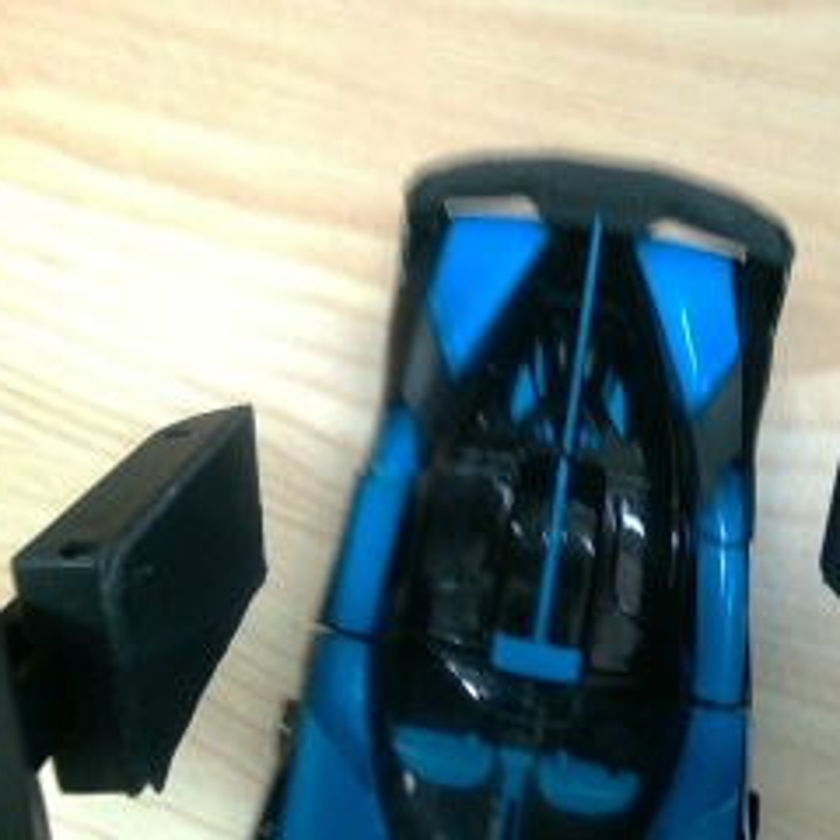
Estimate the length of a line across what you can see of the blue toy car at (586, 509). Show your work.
Actual size ~ 6.1 cm
Endpoints: (358, 495), (749, 519)
Size in the image = sqrt((749 - 358)**2 + (519 - 495)**2) = 392 px
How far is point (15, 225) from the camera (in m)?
0.17
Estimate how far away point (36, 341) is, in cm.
15.9
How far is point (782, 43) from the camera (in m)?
0.20
